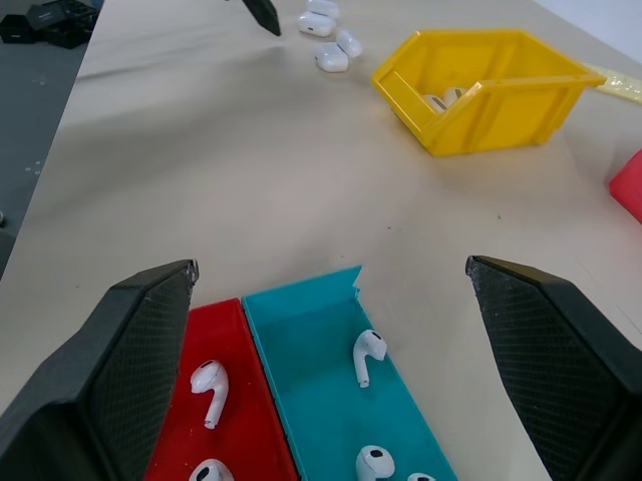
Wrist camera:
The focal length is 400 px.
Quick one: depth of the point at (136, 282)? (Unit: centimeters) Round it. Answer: The depth is 8 centimeters.
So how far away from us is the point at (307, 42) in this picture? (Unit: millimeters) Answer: 528 millimeters from the camera.
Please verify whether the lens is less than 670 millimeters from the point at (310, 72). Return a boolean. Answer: true
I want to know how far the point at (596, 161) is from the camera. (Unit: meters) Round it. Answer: That's 0.41 meters.
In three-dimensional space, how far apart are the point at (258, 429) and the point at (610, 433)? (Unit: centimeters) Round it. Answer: About 16 centimeters, straight-line.
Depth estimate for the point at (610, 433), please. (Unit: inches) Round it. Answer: 2 inches or so.
